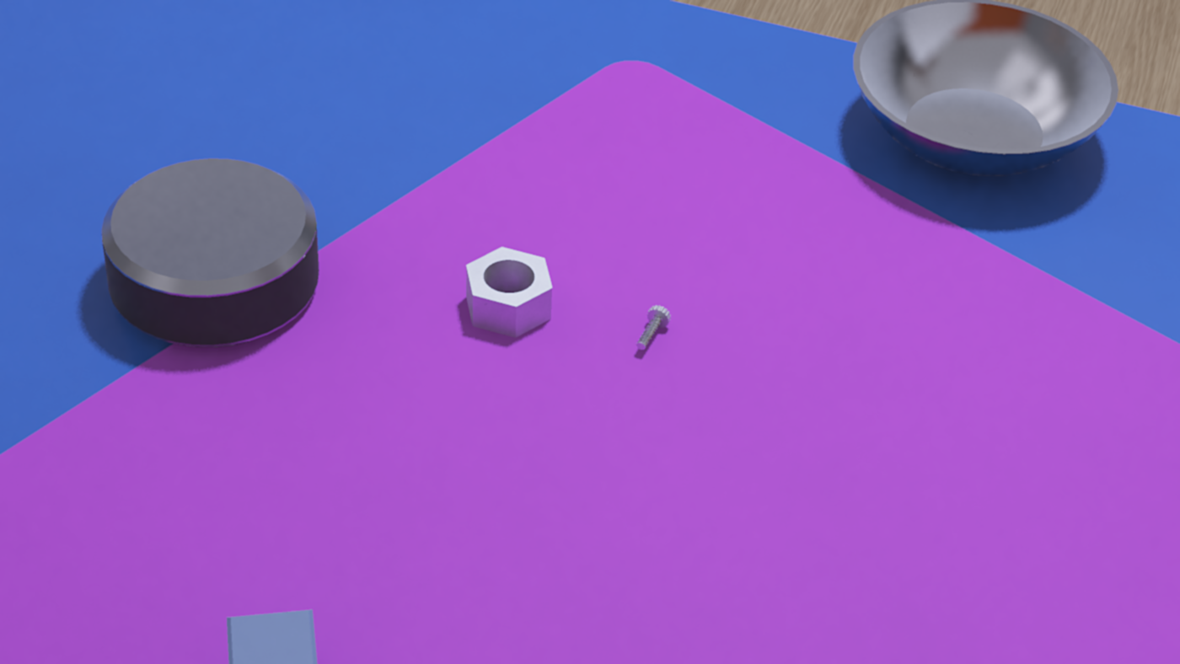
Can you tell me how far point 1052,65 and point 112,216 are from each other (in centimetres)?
42.8

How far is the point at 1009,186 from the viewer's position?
1.004 meters

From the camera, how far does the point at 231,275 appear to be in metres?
0.885

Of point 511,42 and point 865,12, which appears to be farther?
point 865,12

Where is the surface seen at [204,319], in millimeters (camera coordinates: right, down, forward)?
(-150, -5, 891)

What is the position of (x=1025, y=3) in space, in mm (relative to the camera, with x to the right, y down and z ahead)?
(466, -352, 2446)

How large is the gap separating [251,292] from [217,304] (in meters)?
0.014

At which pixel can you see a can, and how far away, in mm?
(211, 252), 895 mm

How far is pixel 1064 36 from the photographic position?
1.036 meters

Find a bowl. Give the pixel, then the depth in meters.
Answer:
(984, 85), 1.050 meters

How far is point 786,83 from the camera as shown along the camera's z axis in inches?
41.54

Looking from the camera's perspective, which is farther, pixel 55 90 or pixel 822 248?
pixel 55 90

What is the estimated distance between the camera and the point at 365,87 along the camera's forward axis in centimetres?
104.0

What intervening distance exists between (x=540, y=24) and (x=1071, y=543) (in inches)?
15.12

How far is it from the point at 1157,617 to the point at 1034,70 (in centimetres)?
31.6

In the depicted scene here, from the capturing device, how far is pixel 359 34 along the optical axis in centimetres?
107.0

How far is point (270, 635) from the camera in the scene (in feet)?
2.493

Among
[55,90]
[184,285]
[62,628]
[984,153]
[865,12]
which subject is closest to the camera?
[62,628]

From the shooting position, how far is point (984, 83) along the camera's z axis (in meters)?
1.051
